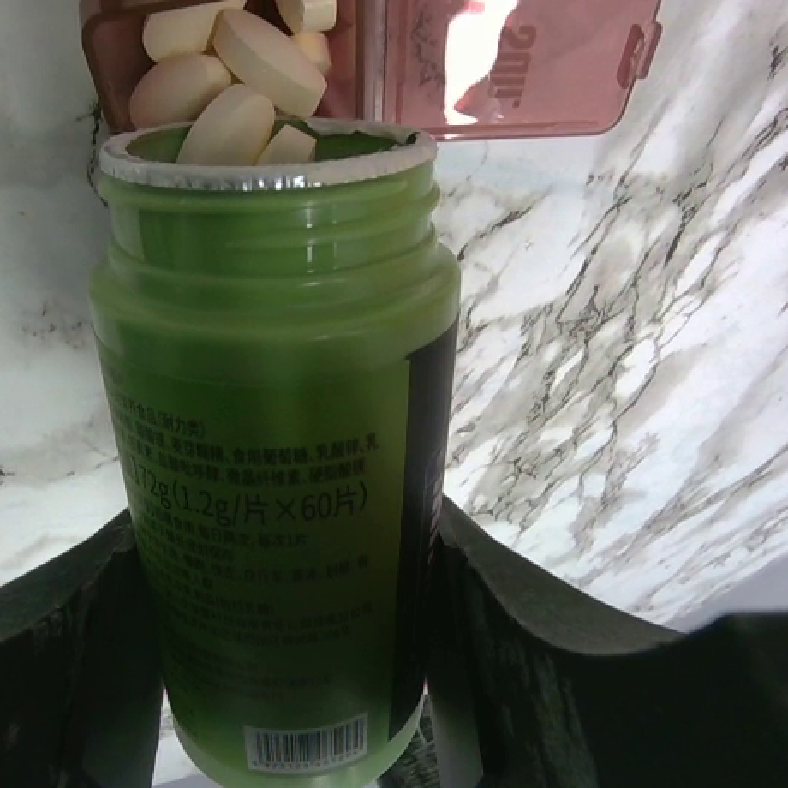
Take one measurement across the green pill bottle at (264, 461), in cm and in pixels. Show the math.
Real size ≈ 4.4 cm
Endpoints: (122, 461), (444, 461)
Apparent size = 444 - 122 = 322 px
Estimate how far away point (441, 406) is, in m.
0.09
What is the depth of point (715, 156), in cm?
16.4
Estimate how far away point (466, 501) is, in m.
0.28
